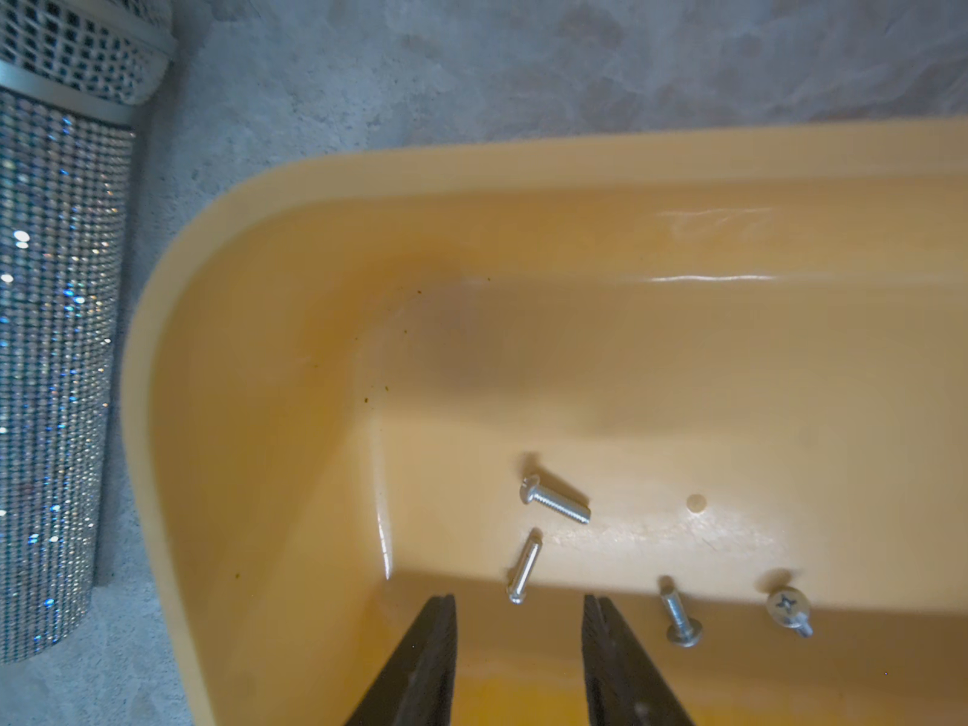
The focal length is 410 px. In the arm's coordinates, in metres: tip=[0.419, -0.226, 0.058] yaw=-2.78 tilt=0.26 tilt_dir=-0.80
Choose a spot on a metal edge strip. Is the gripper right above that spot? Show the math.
Metal edge strip: pixel (59, 97)
Spot straight below the gripper: (535, 513)
Error right in the image ≈ -0.105 m
Error up in the image ≈ 0.109 m
Image right, in the arm's axes = (cos(yaw), sin(yaw)) = (cos(-2.78), sin(-2.78)) = (-0.935, -0.354)
Image up, in the arm's axes = (-sin(yaw), cos(yaw)) = (0.354, -0.935)
Move = error right × image right + error up × image up = -0.105 × (-0.935, -0.354) + 0.109 × (0.354, -0.935) = (0.137, -0.065) m
Target = tip + move = (0.419, -0.226) + (0.137, -0.065) = (0.556, -0.291) m
Length of the move = √(0.137² + (-0.065)²) = 0.152 m
Lined up (within 0.02 m)? 0.152 ≥ 0.02, so no
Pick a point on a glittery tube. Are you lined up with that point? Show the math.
Glittery tube: pixel (43, 162)
Spot straight below the gripper: (535, 513)
Error right in the image ≈ -0.115 m
Error up in the image ≈ 0.097 m
Image right, in the arm's axes = (cos(yaw), sin(yaw)) = (cos(-2.78), sin(-2.78)) = (-0.935, -0.354)
Image up, in the arm's axes = (-sin(yaw), cos(yaw)) = (0.354, -0.935)
Move = error right × image right + error up × image up = -0.115 × (-0.935, -0.354) + 0.097 × (0.354, -0.935) = (0.142, -0.050) m
Target = tip + move = (0.419, -0.226) + (0.142, -0.050) = (0.561, -0.276) m
Length of the move = √(0.142² + (-0.050)²) = 0.151 m
Lined up (within 0.02 m)? 0.151 ≥ 0.02, so no
